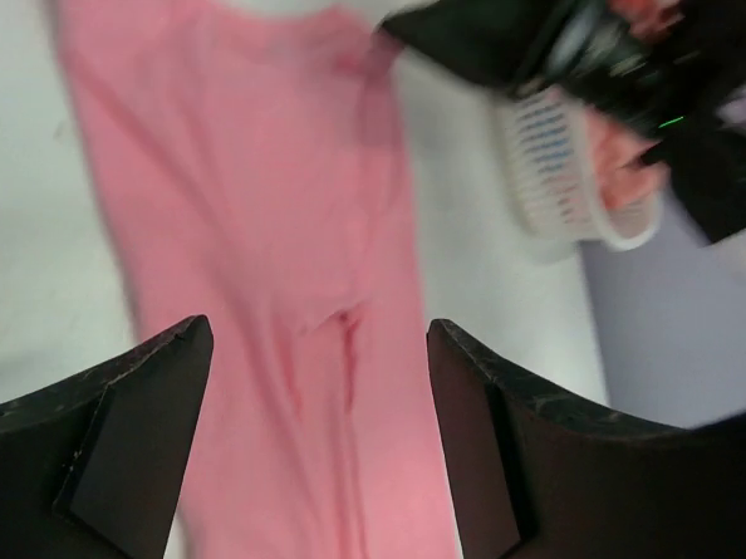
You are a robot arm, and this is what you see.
how far to the pink cloth at (245, 142) from the fingertips
A. 19.3 cm
B. 11.2 cm
Answer: A. 19.3 cm
How far do the arm's fingertips sit from the white basket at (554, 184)?
A. 19.9 cm
B. 42.9 cm
Answer: B. 42.9 cm
